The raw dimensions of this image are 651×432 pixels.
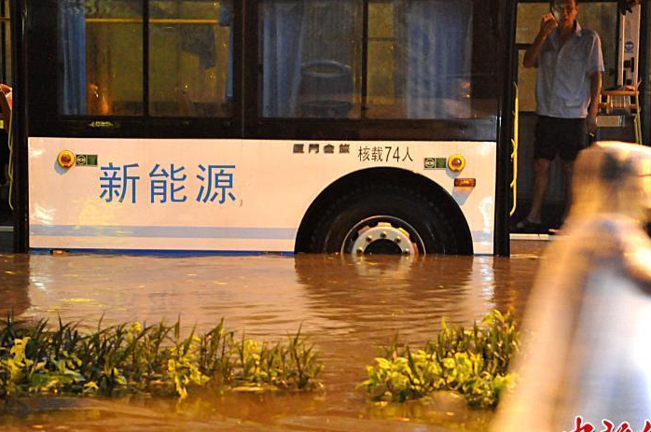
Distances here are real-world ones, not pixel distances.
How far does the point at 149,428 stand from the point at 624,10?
7.65 metres

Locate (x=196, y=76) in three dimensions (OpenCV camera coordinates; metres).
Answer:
(-1.10, -1.19, 11.56)

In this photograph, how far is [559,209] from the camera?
13.1m

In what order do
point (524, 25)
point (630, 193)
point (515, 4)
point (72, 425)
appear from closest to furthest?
point (630, 193) < point (72, 425) < point (515, 4) < point (524, 25)

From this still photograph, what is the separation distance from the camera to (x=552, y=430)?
5.27m

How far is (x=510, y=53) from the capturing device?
1139 cm

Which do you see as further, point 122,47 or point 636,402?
point 122,47

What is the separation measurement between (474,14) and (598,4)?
3304 millimetres

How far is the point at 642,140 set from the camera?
11568mm

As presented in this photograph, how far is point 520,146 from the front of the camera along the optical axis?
1381 centimetres

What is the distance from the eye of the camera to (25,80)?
11.6 meters

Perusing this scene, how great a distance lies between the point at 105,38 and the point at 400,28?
2.50m

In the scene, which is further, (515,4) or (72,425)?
(515,4)

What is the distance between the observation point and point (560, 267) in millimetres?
5163

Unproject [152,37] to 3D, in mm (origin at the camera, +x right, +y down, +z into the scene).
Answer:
(-1459, -1502, 11484)

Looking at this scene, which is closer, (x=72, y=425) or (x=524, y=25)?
(x=72, y=425)

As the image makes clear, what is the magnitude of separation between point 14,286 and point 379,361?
163 inches

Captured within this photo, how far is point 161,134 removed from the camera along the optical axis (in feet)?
37.9

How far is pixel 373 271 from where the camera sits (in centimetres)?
1131

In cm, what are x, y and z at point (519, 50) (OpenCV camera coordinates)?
(205, -174, 1447)

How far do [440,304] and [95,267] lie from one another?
3139mm

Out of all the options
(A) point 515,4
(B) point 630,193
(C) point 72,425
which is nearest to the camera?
(B) point 630,193

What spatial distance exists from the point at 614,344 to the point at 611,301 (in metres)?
0.16
